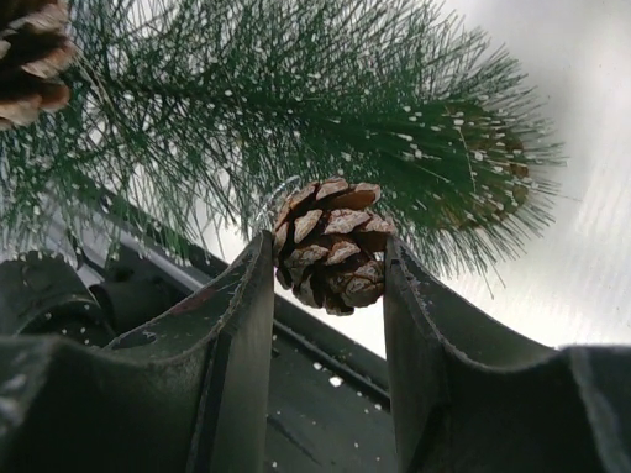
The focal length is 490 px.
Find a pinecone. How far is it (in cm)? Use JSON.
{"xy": [330, 237], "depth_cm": 13.8}
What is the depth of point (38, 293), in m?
0.335
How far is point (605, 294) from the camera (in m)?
0.253
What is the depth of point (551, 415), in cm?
4.1
